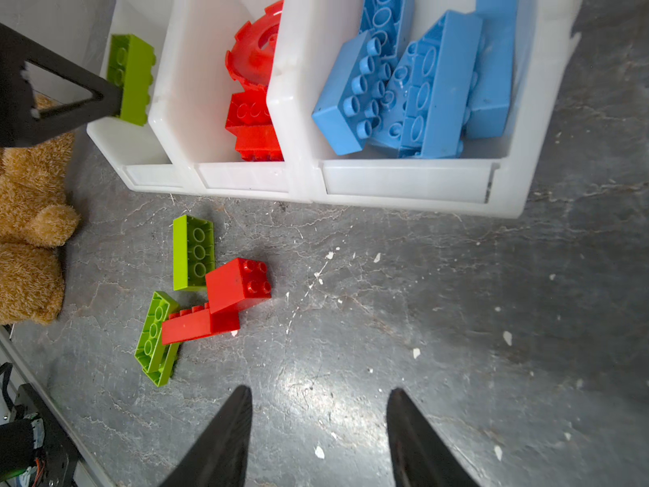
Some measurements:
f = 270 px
Q1. Need to know: does aligning with the red lego at column 237, row 283 require a leftward move of the jaws? Answer yes or no.
A1. Yes

Q2. fingers -> the blue lego at column 346, row 112: lateral, vertical, depth? Tell me briefly.
A2. 0.010m right, 0.081m up and 0.101m forward.

Q3. From the fingertips, how far forward (along the gripper axis) is the green lego at column 194, row 237? Tell me briefly.
A3. 0.174m from the fingertips.

Q4. What lateral offset do the fingertips have to make up to be aligned with the green lego at column 194, row 237? Tell me briefly.
A4. About 0.127m left, I think.

